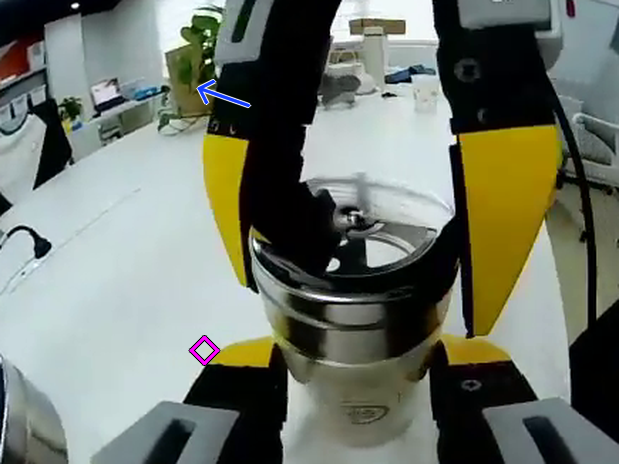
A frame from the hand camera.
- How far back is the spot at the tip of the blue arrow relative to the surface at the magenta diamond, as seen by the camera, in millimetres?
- 605 millimeters.
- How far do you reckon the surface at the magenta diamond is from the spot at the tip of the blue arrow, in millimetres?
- 831 millimeters.
